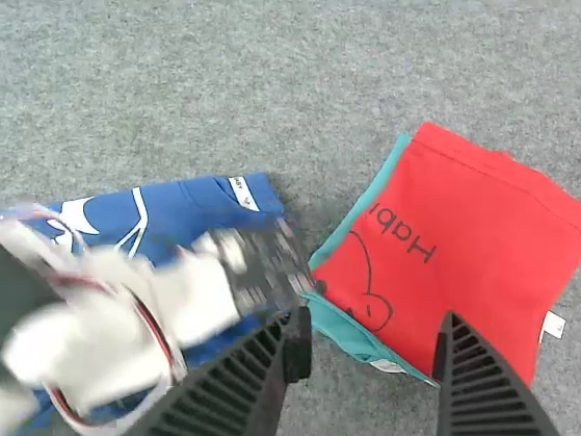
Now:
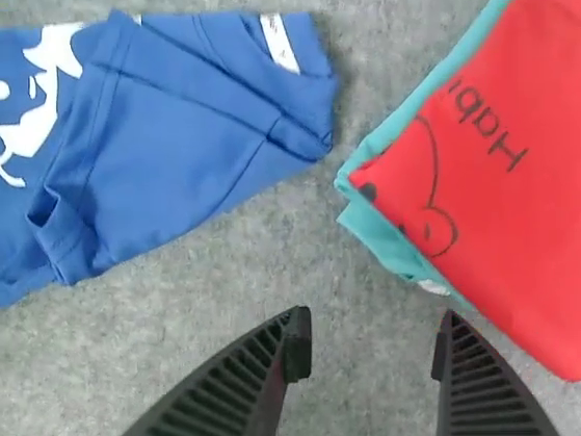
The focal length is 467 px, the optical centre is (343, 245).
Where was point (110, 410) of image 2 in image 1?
out of view
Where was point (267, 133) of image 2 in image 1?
hidden
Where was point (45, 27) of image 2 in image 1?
[64, 203]
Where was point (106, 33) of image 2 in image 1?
[112, 202]
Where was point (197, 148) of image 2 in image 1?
hidden
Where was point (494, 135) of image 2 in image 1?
[409, 239]
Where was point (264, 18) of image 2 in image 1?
[231, 179]
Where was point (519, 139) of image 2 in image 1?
[428, 240]
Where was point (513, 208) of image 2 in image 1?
[433, 288]
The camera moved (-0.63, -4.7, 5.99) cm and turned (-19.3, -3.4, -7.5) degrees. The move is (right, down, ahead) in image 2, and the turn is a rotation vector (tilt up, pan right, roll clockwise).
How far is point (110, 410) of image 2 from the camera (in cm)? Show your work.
Same point in image 1: out of view, so can't triangulate
Estimated depth ≈ 26.3 cm
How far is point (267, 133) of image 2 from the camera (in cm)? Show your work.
Same point in image 1: hidden, so can't triangulate
Estimated depth ≈ 25.7 cm
